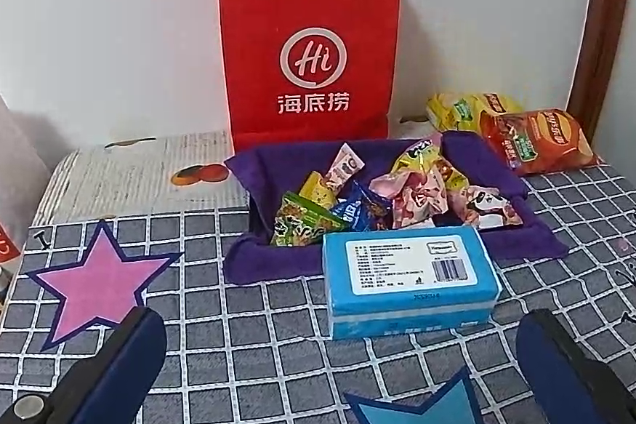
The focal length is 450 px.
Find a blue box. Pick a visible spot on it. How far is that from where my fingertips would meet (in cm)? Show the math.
Where the fingertips would meet: at (340, 303), depth ≈ 13.1 cm
Blue box: at (423, 278), depth ≈ 38.8 cm
Forward = object depth - fingertip depth = 38.8 - 13.1 = 25.7 cm
Right of the fingertips ≈ 7.4 cm
Down from the fingertips ≈ 4.6 cm
Straight-line distance = √(forward² + right² + down²) = √(25.7² + 7.4² + 4.6²) = 27.1 cm
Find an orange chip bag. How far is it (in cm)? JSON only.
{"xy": [544, 140], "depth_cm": 62.6}
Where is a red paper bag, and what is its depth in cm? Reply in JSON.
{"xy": [306, 28], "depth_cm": 52.3}
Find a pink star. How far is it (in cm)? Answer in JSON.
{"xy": [100, 287], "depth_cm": 42.5}
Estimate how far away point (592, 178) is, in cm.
63.0
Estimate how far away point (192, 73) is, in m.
0.643
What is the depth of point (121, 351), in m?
0.087
